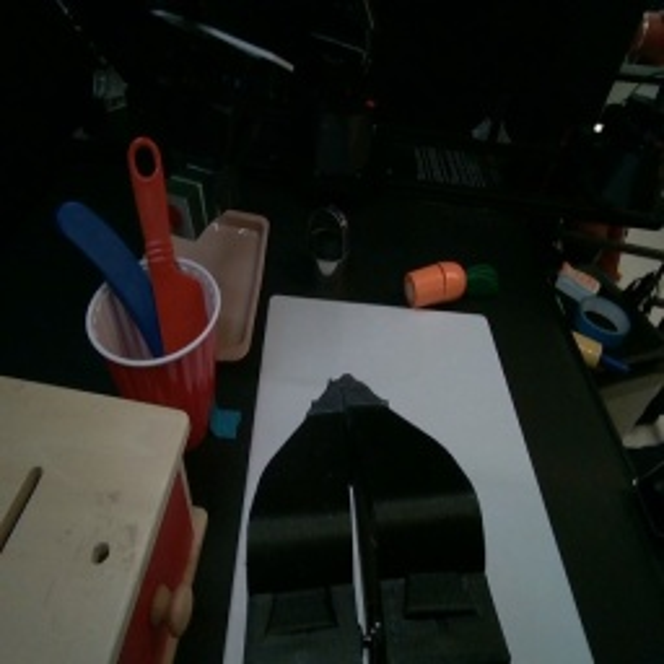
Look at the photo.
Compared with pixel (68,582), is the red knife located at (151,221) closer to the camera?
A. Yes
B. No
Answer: B.
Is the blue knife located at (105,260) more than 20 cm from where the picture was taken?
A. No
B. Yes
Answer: B.
